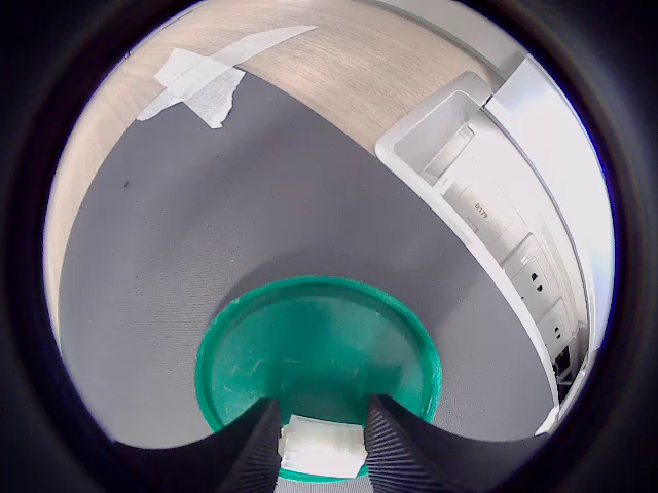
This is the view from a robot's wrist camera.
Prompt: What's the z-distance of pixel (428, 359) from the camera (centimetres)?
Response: 8.3 cm

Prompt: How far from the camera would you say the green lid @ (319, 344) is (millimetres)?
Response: 85 mm

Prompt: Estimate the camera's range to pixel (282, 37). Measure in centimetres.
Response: 10.3 cm

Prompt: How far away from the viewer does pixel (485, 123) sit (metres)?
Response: 0.122 m

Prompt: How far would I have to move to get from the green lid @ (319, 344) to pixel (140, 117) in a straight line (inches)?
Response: 5.5 in

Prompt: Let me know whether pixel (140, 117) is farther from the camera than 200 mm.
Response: No

